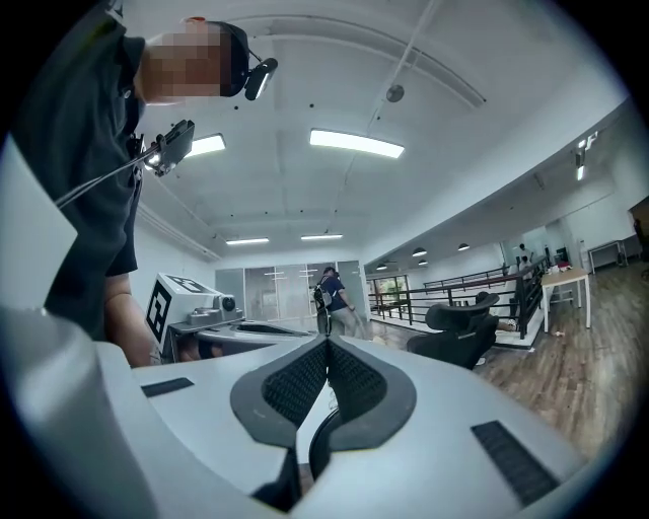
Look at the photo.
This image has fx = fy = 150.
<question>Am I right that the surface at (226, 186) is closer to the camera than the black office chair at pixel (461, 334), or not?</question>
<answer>No.</answer>
